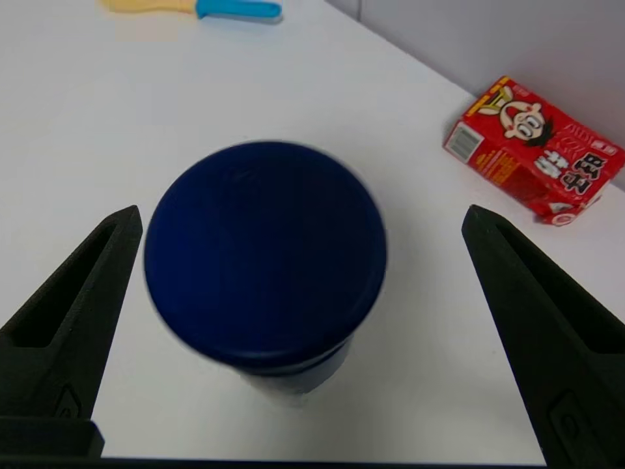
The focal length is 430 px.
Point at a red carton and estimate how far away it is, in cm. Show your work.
Pixel: (535, 154)
Opposite edges: (473, 103), (599, 198)
Size in pixels = √((599 - 473)² + (198 - 103)²) = 158 px
True size ≈ 9.4 cm
Depth = focal length × true size / size in pixels = 430 × 9.4 / 158 = 25.6 cm
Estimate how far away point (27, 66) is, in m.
0.386
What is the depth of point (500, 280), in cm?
10.4
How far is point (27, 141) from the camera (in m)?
0.348
